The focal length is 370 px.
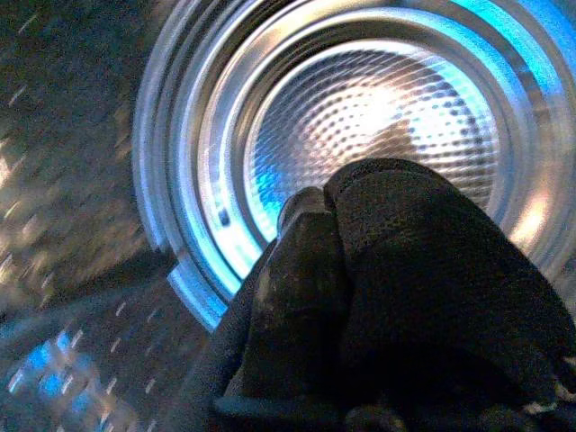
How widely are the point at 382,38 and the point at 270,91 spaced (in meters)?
0.15

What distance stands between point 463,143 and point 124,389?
1.572 feet

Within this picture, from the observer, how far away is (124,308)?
44.2 cm

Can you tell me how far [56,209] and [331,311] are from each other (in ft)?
1.48

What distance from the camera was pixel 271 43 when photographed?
447mm

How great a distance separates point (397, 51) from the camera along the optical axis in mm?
431

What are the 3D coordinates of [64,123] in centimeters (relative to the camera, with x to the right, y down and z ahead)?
(-25.7, -10.1, 41.5)

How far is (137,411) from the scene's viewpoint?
0.41 meters

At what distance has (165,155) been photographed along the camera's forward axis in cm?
47.8

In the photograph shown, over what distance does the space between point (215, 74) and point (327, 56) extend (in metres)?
0.14

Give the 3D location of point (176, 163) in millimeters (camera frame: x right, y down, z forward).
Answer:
(-149, -65, 486)

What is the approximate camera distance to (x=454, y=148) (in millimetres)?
425

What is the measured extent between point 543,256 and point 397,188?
416 mm

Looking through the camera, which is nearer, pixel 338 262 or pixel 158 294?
pixel 338 262

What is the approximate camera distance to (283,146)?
496mm

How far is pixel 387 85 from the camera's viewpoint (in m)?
0.44

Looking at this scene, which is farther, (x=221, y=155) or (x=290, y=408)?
(x=221, y=155)

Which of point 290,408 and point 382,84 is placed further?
point 382,84

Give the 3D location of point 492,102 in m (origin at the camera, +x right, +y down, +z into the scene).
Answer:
(0.226, -0.121, 0.403)

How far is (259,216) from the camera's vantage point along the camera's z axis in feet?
1.69

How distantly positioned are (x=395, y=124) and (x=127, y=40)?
0.33m
